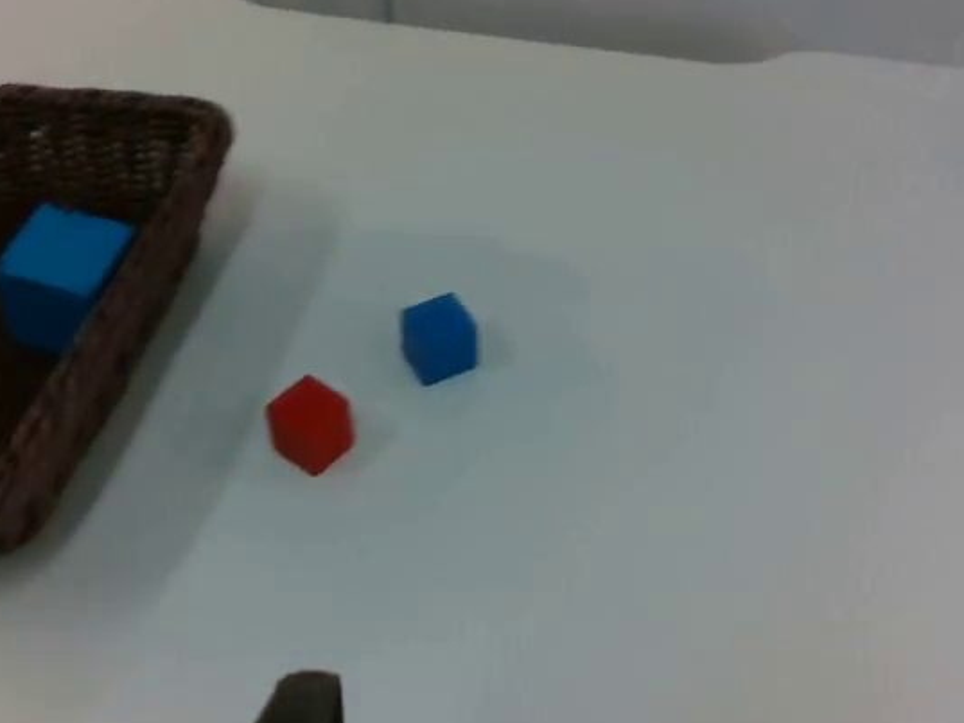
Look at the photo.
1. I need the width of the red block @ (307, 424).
About 3.9 centimeters
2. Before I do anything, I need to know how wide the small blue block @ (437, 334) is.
About 3.9 centimeters
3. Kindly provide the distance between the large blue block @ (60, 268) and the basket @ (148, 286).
About 4.1 centimeters
